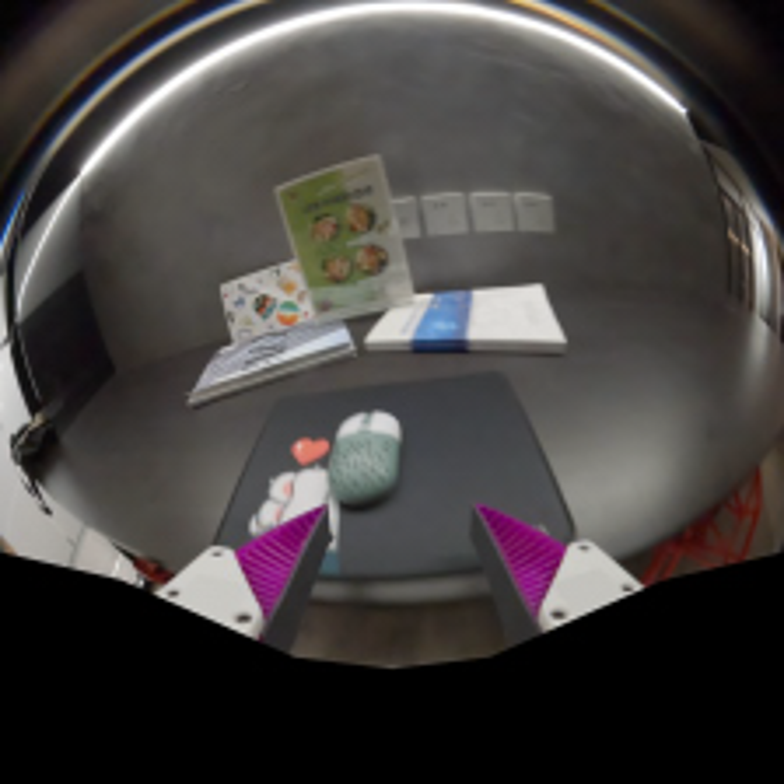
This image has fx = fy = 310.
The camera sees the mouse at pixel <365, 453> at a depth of 9.9 in.
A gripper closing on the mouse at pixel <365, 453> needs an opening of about 2.2 in.
